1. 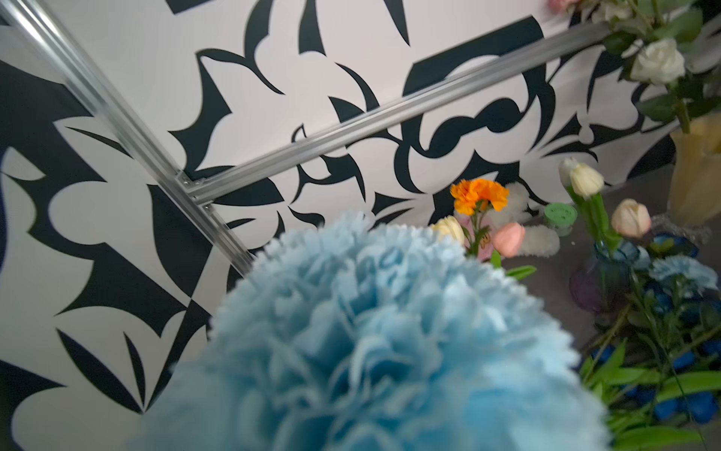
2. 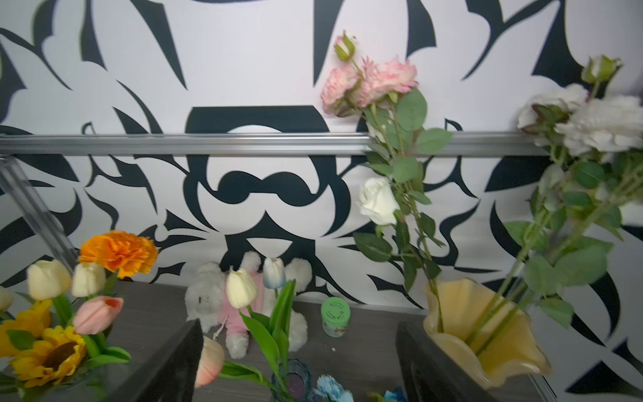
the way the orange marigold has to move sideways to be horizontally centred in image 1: left.
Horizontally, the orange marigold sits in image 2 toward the left.
